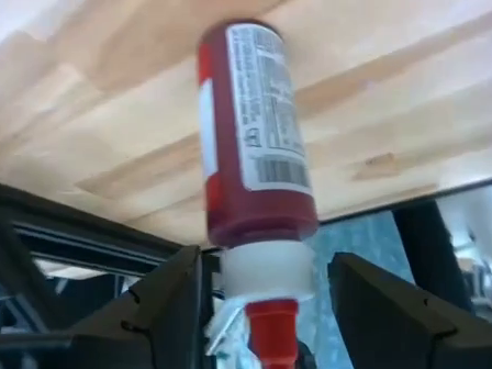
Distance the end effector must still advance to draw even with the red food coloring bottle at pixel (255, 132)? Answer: approximately 0.011 m
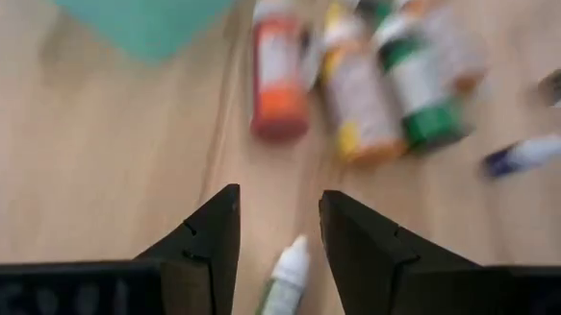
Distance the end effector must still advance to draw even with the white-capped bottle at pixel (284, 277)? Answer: approximately 0.032 m
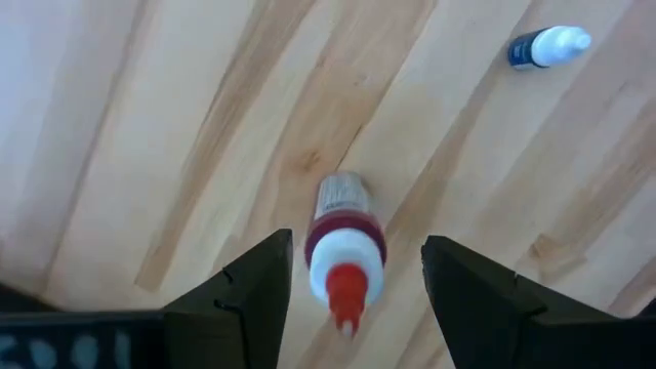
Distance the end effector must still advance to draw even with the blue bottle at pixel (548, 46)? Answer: approximately 0.068 m
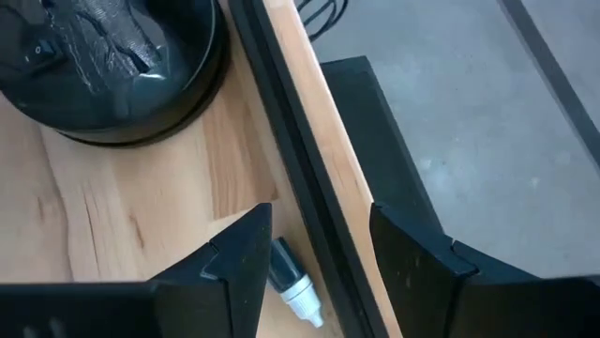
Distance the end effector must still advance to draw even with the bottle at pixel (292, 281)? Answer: approximately 0.031 m
